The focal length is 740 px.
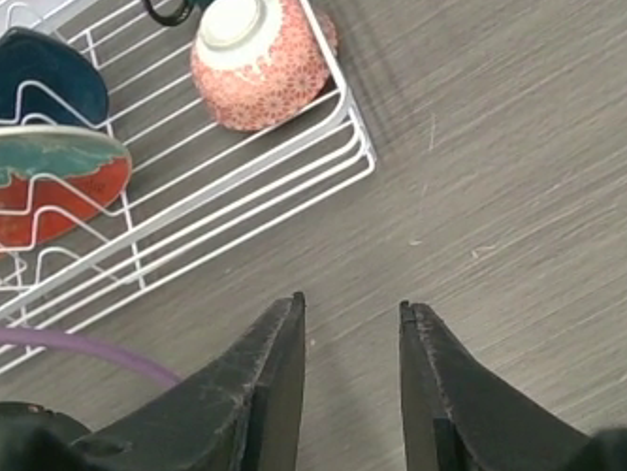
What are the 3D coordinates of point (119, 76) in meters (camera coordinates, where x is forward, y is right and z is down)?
(0.654, -0.168, -0.139)

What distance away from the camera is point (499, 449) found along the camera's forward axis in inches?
2.92

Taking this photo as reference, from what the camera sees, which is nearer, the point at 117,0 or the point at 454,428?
the point at 454,428

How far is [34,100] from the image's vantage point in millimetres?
591

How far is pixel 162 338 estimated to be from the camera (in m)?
0.553

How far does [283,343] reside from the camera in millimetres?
118

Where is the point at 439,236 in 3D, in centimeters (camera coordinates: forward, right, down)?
(48.4, 8.4, 0.1)

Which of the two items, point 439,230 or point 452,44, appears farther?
point 452,44

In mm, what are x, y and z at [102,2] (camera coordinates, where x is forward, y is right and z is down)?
(699, -196, -217)

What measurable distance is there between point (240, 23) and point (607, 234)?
0.282 metres

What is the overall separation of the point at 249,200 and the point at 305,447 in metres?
0.184

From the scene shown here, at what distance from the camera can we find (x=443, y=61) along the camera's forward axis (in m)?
0.525

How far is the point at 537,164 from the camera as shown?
0.470 meters

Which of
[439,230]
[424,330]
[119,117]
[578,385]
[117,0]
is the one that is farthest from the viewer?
[117,0]

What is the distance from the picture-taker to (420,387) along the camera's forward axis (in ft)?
0.330

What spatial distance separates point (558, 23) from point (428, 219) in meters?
0.163

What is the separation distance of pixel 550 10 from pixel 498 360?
246 mm

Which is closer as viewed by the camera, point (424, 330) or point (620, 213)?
point (424, 330)

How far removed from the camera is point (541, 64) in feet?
1.612

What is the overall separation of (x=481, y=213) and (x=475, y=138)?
0.181ft

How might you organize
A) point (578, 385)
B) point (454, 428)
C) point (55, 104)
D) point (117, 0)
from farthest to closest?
point (117, 0)
point (55, 104)
point (578, 385)
point (454, 428)

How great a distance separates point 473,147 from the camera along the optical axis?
19.41 inches

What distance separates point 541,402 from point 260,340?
1.131ft
